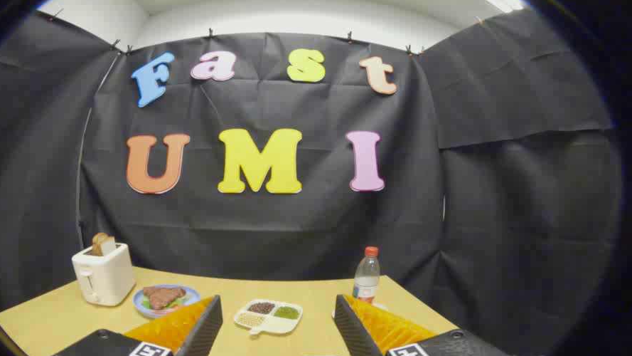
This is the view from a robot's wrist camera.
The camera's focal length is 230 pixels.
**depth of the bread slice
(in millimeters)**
Approx. 483 millimeters

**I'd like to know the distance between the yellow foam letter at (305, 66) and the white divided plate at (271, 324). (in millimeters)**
Approx. 1268 millimeters

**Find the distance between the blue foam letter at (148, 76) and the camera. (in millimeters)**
Approx. 915 millimeters

